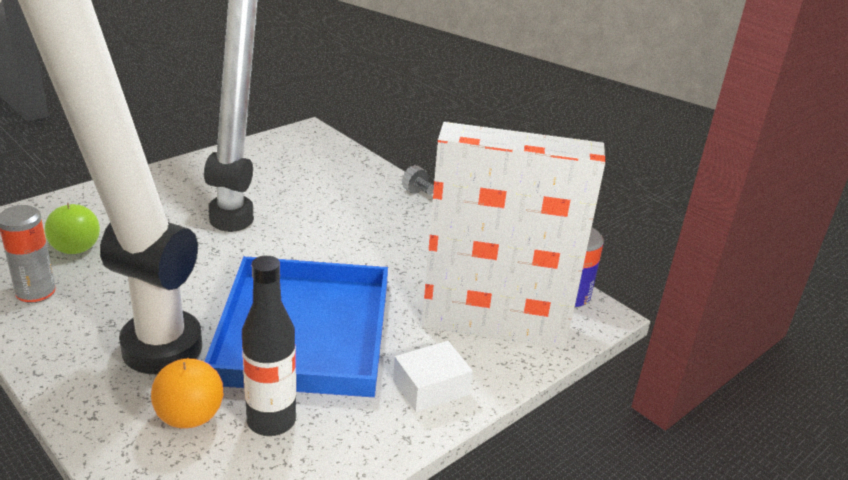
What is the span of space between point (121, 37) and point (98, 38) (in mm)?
3720

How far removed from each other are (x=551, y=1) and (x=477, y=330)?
337.1cm

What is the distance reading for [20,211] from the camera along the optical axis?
1131mm

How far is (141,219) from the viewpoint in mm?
958

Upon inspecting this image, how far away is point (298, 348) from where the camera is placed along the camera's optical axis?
1.14m

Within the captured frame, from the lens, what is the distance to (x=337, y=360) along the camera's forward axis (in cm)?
112.2

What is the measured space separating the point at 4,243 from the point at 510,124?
2782mm

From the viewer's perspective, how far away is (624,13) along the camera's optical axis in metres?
4.05

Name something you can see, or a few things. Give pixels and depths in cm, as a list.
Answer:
- box (509, 232): 109.3 cm
- bolt (417, 181): 149.6 cm

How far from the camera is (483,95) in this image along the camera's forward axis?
394.5 centimetres

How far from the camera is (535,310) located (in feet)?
3.78

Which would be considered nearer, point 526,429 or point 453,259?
point 453,259

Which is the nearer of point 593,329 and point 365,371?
point 365,371

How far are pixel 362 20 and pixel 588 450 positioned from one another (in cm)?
323.1

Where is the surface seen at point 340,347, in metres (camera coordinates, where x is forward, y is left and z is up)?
(1.145, 0.114, -0.146)

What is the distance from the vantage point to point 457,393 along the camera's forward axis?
1076mm

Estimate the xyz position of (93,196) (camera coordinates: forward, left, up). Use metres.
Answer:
(1.430, 0.562, 0.074)

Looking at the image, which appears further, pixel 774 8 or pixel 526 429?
pixel 526 429
